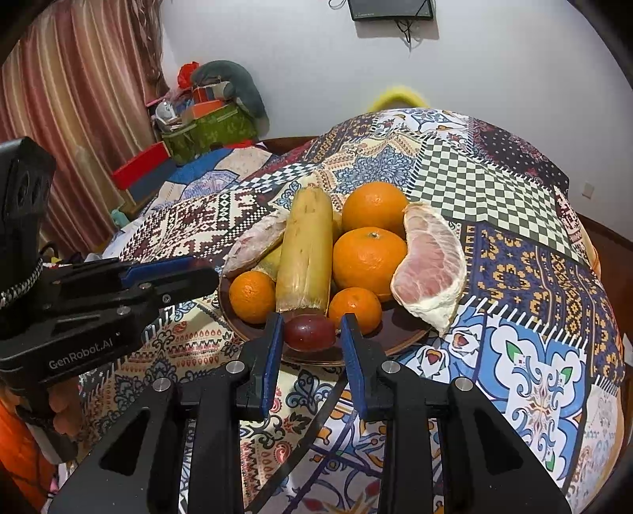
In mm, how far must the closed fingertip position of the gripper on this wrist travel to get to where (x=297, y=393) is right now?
53

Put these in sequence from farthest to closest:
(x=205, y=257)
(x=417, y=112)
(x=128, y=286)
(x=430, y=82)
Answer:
(x=430, y=82), (x=417, y=112), (x=205, y=257), (x=128, y=286)

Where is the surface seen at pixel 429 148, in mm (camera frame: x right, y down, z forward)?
(200, -191, 340)

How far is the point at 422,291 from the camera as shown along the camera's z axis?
134 mm

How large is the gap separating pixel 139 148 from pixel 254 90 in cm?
88.3

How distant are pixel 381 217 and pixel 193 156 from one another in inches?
62.19

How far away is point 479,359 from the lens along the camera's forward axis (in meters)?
0.126

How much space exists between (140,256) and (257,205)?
20.3 centimetres

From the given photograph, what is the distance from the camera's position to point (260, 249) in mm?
190

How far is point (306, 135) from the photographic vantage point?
144.7 centimetres

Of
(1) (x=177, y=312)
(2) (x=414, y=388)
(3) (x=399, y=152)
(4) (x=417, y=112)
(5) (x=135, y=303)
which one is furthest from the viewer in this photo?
(4) (x=417, y=112)

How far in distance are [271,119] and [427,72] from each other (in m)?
1.054

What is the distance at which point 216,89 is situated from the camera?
1206 mm

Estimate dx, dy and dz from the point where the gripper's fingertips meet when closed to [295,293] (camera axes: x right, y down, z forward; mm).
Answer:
(-9, -18, 18)

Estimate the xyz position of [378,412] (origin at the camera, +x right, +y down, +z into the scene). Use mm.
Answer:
(22, 48, 65)

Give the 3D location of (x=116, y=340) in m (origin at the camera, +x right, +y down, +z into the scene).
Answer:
(-0.073, 0.030, 0.068)

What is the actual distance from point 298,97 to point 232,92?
0.436 meters

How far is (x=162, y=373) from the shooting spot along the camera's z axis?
0.164 m

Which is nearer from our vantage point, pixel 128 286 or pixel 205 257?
pixel 128 286

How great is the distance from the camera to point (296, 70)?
110.9 cm

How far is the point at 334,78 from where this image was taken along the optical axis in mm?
1075

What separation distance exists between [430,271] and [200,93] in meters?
1.710

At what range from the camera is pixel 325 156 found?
44.6 centimetres

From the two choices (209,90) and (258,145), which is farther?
(209,90)

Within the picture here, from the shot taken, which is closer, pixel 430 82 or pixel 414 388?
pixel 414 388

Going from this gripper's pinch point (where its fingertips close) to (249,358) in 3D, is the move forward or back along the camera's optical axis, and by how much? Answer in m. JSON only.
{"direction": "back", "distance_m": 0.045}

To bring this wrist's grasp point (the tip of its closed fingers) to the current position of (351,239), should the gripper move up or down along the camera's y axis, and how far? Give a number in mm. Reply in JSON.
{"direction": "up", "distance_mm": 54}
